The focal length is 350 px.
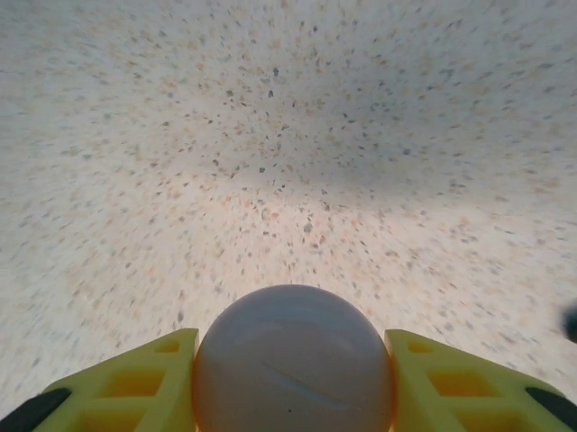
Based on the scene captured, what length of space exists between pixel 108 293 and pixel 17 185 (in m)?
0.09

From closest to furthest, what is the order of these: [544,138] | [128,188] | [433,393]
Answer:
1. [433,393]
2. [544,138]
3. [128,188]

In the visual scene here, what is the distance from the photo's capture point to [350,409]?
0.07 metres

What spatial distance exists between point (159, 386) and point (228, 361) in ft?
0.05

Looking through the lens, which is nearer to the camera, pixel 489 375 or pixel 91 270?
pixel 489 375

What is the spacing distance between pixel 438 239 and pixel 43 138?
8.95 inches

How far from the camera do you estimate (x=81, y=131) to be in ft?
0.66

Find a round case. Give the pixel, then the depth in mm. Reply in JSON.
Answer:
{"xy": [293, 361], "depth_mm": 72}

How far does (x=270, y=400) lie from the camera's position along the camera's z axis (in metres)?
0.07

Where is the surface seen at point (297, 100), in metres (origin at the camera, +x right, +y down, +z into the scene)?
(0.004, -0.063, 0.184)

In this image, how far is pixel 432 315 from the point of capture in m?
0.18

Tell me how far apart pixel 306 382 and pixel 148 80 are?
0.18 metres

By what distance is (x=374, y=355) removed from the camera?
2.95 inches

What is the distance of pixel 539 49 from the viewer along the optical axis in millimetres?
169

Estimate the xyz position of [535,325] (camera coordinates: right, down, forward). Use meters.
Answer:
(0.119, 0.051, 0.169)

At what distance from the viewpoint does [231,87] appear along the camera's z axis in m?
0.19

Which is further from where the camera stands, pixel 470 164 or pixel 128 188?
pixel 128 188

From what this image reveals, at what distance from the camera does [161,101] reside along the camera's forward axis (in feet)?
0.64
